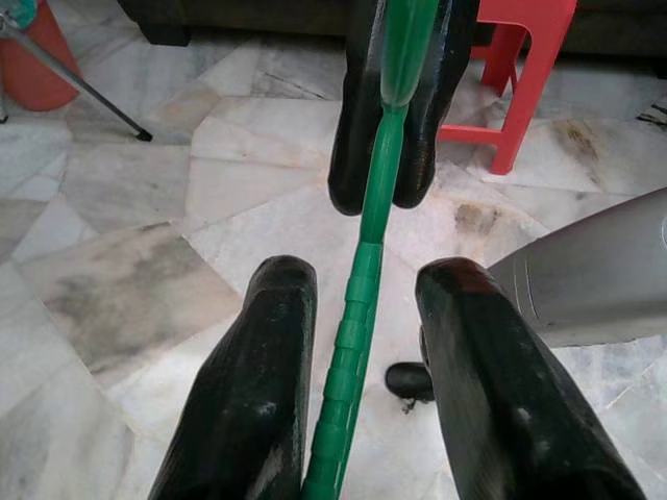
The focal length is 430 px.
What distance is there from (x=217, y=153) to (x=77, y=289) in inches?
18.12

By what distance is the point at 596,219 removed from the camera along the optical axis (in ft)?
0.882

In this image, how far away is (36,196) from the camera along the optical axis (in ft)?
3.345

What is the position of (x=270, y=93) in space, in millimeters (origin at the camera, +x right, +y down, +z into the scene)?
(-200, -449, 1210)

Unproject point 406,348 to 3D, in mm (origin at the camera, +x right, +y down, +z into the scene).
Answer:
(137, 204, 858)

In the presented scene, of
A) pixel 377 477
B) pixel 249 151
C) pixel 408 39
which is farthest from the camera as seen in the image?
pixel 249 151

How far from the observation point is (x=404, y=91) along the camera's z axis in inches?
3.50

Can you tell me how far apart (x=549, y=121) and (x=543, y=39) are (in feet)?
1.483

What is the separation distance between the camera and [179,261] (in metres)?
0.943

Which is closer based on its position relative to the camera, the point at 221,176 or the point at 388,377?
the point at 388,377

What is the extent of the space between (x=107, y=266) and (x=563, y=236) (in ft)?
3.071

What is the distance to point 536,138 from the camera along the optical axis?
45.03 inches

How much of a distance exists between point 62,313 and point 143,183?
0.353 metres

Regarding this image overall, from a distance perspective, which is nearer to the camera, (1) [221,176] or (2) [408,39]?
(2) [408,39]

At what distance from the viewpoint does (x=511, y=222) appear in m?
1.014

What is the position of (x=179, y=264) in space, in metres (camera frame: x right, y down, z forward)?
(-0.360, 0.034, 0.942)

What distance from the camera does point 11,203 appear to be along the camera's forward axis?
1.009m

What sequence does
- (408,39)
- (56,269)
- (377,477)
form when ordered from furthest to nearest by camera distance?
1. (56,269)
2. (377,477)
3. (408,39)

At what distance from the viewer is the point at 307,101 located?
1.197 metres

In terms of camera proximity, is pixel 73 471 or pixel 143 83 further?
pixel 143 83

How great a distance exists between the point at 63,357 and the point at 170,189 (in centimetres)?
44.1

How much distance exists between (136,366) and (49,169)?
59.5 cm

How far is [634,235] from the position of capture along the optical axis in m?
0.237
